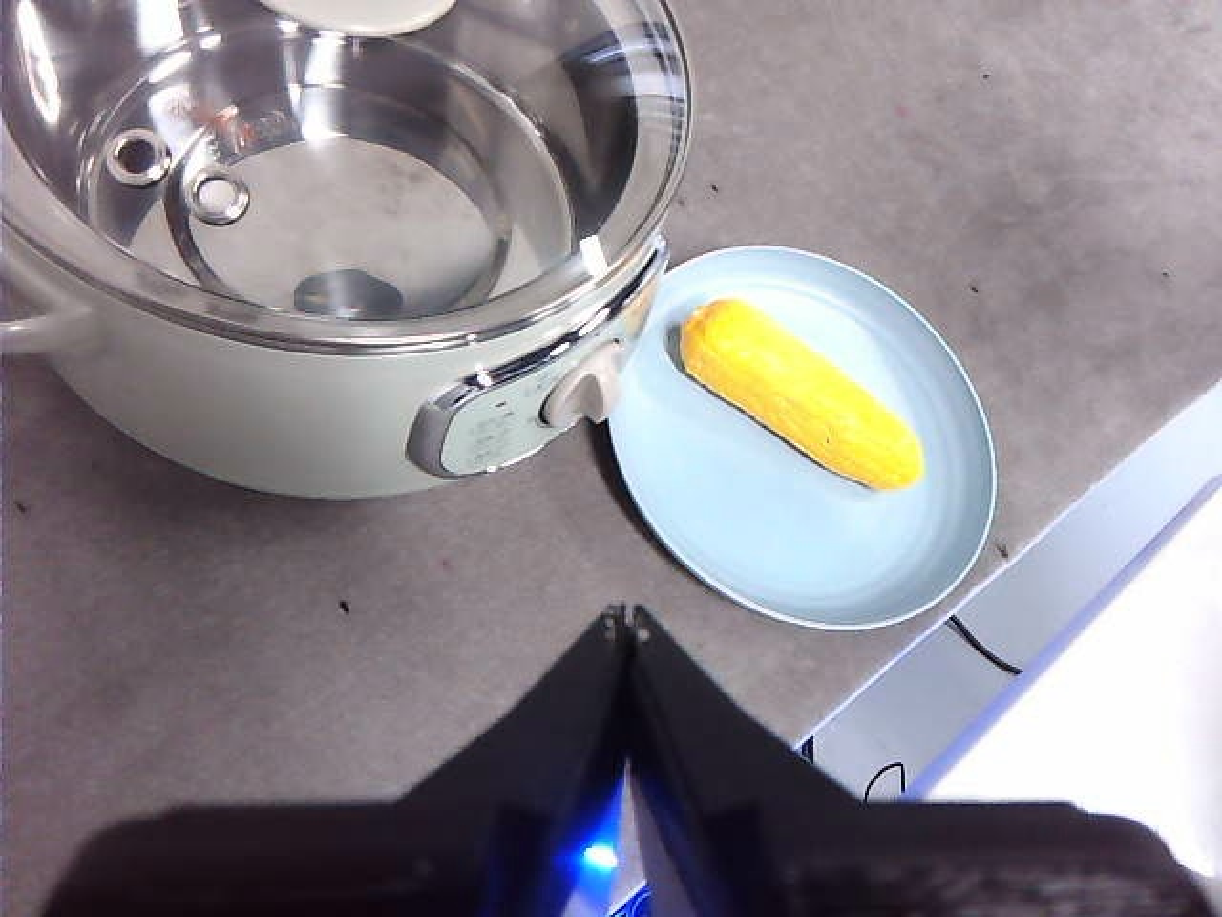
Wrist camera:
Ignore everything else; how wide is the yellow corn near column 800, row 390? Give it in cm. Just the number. 4.4
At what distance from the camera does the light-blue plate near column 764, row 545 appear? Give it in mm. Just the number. 403
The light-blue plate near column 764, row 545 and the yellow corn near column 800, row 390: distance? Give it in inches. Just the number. 2.9
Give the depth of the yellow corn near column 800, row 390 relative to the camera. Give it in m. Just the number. 0.408
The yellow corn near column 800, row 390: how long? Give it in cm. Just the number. 13.5
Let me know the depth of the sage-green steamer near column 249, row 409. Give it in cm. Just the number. 27.3
